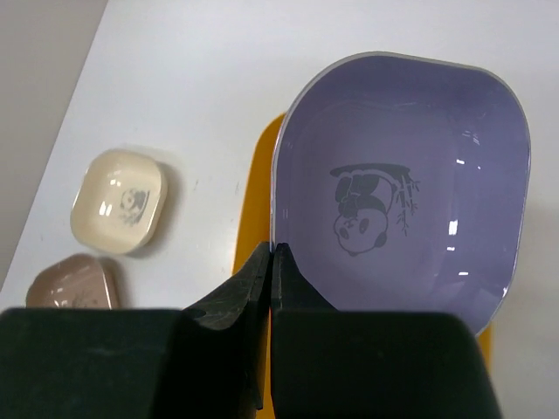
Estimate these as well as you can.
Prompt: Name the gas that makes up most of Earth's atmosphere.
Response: Nitrogen makes up most of Earth's atmosphere.

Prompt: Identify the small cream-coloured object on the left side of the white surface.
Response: It is a small rounded-square dish or plate with a printed design.

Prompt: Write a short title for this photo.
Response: Gripper Lifting a Panda Plate

Prompt: Of the lavender panda-print plate at (410, 174) and the cream plate at (120, 201), which is a longer way from the camera?
Response: the cream plate

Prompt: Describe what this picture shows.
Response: A dark gripper holds a lavender plate with a panda print above an orange item on a white surface, with a small cream dish and a small brownish dish to the left.

Prompt: The tan plate at (74, 284) — depth?
Response: approximately 502 millimeters

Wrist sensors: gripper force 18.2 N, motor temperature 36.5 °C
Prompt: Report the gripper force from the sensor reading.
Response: The gripper force is 18.2 N.

